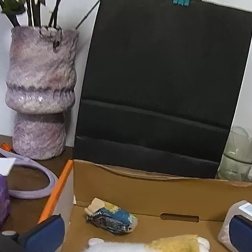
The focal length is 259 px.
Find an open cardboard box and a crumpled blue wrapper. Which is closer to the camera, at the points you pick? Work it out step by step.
Open cardboard box: at (180, 195), depth: about 35.2 cm
Crumpled blue wrapper: at (111, 215), depth: about 31.0 cm
Compare the depths: 31.0 < 35.2
Closer to the camera: crumpled blue wrapper
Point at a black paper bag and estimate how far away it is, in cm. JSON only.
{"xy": [166, 84], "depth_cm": 39.8}
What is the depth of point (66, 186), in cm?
29.0
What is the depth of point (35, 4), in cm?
32.9
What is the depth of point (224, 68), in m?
0.377
